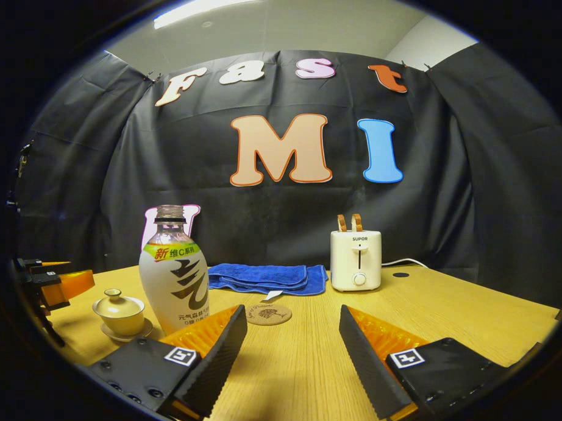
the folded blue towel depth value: 567 mm
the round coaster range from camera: 358 mm
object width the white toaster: 126 mm
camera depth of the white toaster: 444 mm
